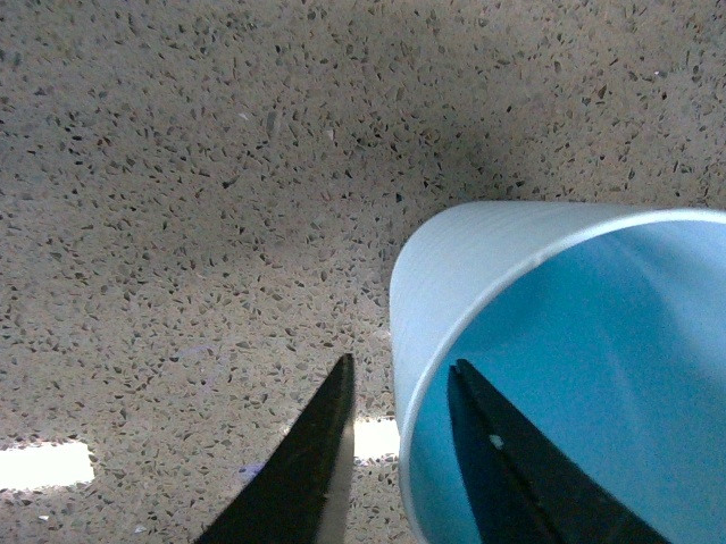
Along the camera's viewing axis, pixel (386, 457) is 160 millimetres out.
When pixel (483, 250) and pixel (47, 234) are compared by camera distance, the farther is pixel (47, 234).
Seen from the camera, of pixel (495, 449) and pixel (142, 89) the further one is pixel (142, 89).
The z-distance from the camera to pixel (71, 220) is 138 millimetres.
In camera coordinates, pixel (315, 156) has a depth of 146 millimetres.
